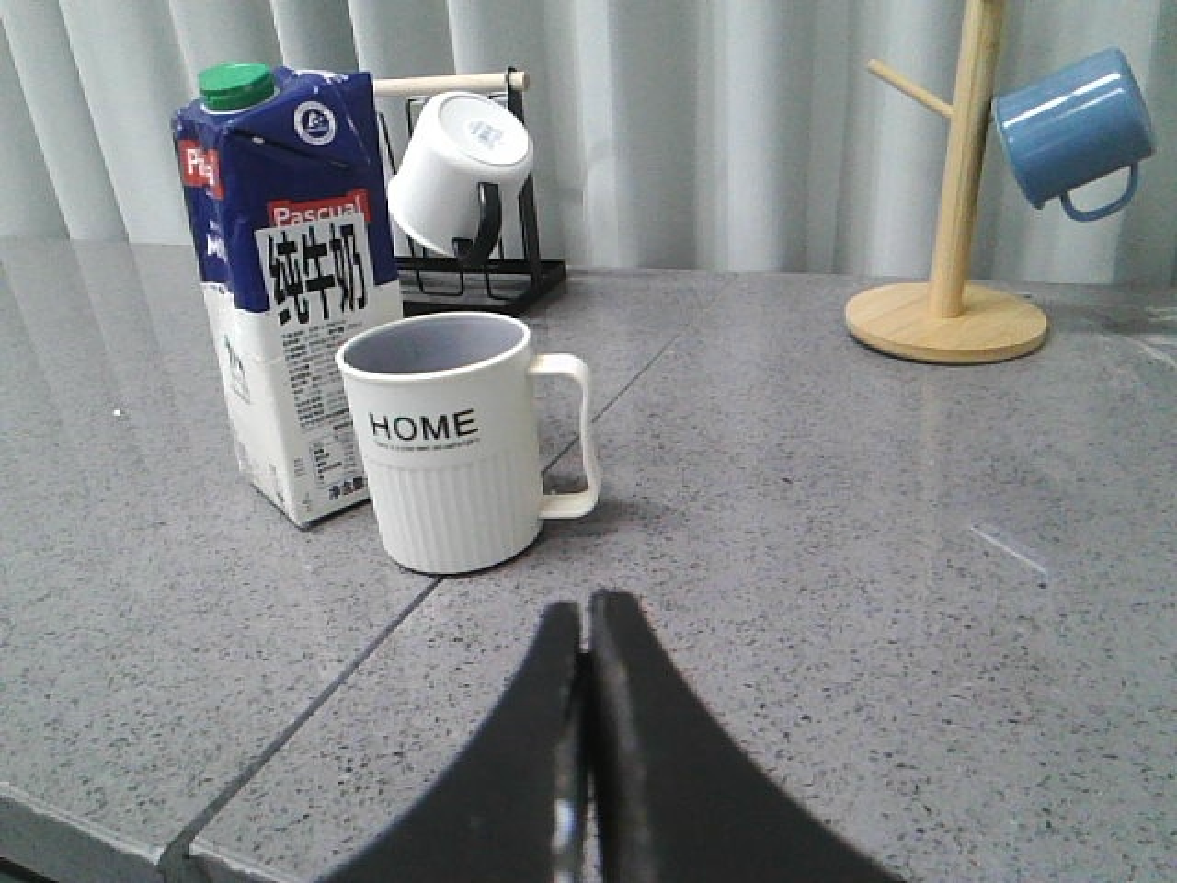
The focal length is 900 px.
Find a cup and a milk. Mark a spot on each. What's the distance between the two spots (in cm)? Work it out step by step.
Cup: at (455, 444), depth ≈ 36.8 cm
Milk: at (291, 284), depth ≈ 39.9 cm
Offset across the image ≈ 10.3 cm
Depth offset = 39.9 - 36.8 = 3.1 cm
Distance = √(offset across the image² + depth offset²) = √(10.3² + 3.1²) = 10.8 cm
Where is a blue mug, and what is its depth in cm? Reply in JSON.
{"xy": [1071, 126], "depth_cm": 52.5}
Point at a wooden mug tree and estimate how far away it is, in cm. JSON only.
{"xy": [948, 313], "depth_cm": 60.6}
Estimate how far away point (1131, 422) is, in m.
0.48
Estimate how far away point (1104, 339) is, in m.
0.59
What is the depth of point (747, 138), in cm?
73.3
